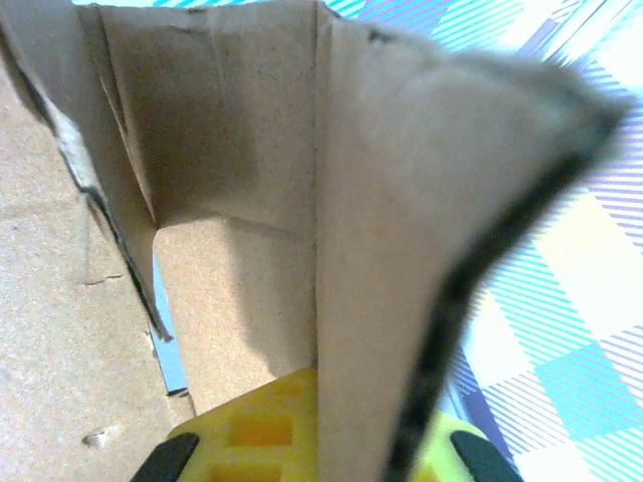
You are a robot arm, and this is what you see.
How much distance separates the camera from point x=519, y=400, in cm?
51.1
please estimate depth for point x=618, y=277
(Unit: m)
0.422
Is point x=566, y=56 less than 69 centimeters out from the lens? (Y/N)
Y
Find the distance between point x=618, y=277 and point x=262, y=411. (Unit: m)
0.485
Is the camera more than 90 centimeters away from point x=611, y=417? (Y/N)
N
